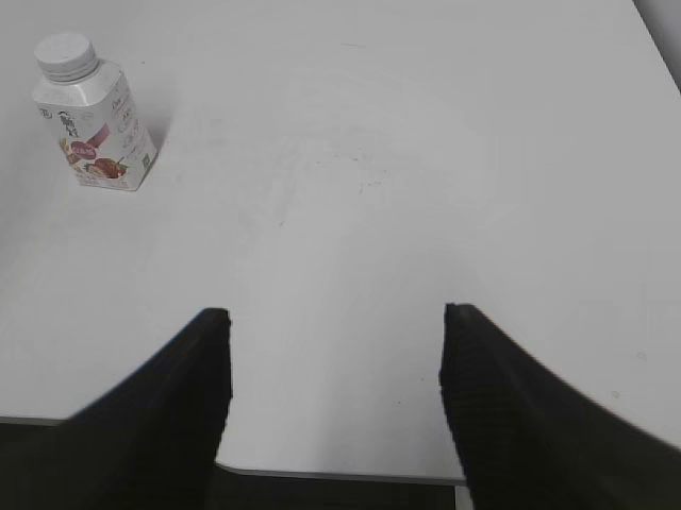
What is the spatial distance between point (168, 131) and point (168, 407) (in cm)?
46.5

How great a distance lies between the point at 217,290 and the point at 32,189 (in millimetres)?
206

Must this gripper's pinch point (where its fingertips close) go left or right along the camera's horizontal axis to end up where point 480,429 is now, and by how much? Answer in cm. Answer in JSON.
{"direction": "right", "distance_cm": 2.7}

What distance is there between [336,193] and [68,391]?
25.0 centimetres

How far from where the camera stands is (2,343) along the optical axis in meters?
0.376

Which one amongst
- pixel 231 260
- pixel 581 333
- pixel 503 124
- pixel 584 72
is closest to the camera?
pixel 581 333

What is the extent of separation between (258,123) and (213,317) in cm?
42.4

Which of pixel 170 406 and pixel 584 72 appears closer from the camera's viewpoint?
pixel 170 406

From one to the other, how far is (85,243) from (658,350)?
439 mm

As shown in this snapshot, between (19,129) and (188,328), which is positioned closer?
(188,328)

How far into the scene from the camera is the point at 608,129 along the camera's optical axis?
0.498 metres

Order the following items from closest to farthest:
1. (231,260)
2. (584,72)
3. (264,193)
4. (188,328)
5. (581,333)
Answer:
(188,328)
(581,333)
(231,260)
(264,193)
(584,72)

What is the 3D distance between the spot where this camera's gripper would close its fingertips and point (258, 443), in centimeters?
24.2

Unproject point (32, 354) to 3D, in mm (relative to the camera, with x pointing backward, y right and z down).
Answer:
(-371, -218, 84)

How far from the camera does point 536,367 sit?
0.091m

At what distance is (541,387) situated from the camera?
0.276 feet

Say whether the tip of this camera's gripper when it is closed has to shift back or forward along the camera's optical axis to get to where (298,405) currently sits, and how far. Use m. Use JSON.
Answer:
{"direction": "forward", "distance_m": 0.225}

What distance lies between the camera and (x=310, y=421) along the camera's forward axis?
34.0 cm

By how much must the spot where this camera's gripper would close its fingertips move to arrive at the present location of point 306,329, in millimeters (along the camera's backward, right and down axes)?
(-257, -25, 43)

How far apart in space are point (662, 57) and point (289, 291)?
47.9cm

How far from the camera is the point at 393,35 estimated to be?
0.594m

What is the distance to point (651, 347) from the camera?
0.367m

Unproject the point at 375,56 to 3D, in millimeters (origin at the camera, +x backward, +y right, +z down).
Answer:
(-572, 35, -196)

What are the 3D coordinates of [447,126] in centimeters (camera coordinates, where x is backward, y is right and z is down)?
(-50.3, 10.1, -10.5)

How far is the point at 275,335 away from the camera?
0.376m

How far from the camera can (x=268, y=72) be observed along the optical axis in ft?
1.831

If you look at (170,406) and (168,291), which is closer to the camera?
(170,406)
